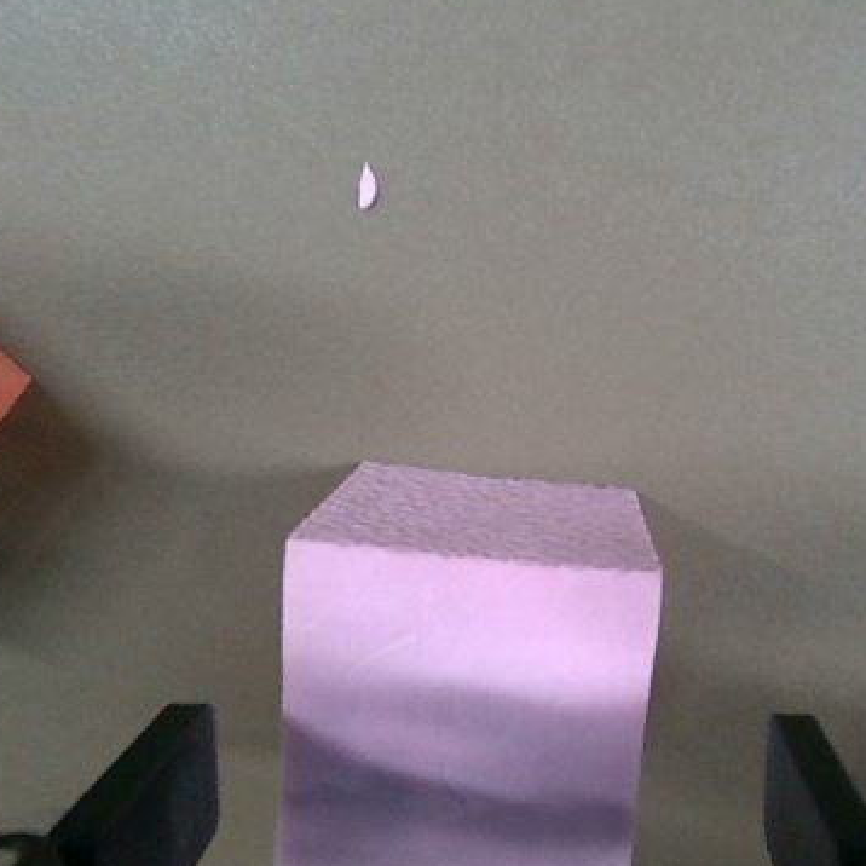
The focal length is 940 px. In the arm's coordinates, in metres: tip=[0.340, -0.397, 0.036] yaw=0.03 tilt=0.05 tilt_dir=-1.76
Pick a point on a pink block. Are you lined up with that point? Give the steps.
Pink block: at (472, 634)
Spot straight below the gripper: (493, 759)
Offset right in the picture ≈ -0.001 m
Offset up in the picture ≈ 0.029 m
Picture right, in the arm's axes = (cos(yaw), sin(yaw)) = (cos(0.03), sin(0.03)) = (1.000, 0.030)
Picture up, in the arm's axes = (-sin(yaw), cos(yaw)) = (-0.030, 1.000)
Move = offset right × picture right + offset up × picture up = -0.001 × (1.000, 0.030) + 0.029 × (-0.030, 1.000) = (-0.002, 0.029) m
Target = tip + move = (0.340, -0.397) + (-0.002, 0.029) = (0.338, -0.368) m
Distance to move = √((-0.002)² + 0.029²) = 0.029 m
Lined up (within 0.02 m)? 0.029 ≥ 0.02, so no
